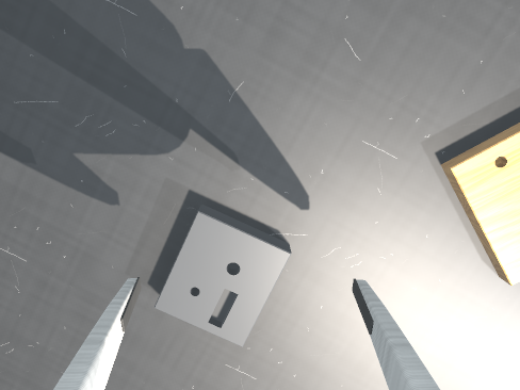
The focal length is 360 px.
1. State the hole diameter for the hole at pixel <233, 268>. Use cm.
0.7 centimetres
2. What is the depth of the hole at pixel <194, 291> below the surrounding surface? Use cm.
0.8 centimetres
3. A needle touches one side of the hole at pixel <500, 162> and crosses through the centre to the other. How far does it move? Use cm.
0.6 centimetres
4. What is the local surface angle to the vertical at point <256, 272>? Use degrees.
90 deg
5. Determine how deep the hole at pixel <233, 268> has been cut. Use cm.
0.7 centimetres
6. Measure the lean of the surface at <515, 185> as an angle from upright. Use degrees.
90 deg
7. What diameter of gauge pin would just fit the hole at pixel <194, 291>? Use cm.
0.5 centimetres
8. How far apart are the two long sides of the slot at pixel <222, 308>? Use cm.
0.8 centimetres
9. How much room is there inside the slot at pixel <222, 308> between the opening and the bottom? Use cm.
0.5 centimetres
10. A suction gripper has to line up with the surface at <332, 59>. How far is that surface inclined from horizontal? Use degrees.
0 deg
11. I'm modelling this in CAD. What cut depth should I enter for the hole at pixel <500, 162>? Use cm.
0.4 centimetres
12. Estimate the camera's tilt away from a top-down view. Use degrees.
14 deg
